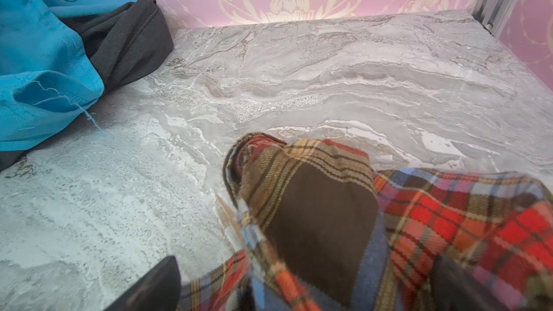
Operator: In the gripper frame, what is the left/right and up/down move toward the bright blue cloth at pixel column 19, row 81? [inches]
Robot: left 7.7 inches; up 1.3 inches
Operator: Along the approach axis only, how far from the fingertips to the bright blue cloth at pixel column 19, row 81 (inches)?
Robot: 4.4 inches
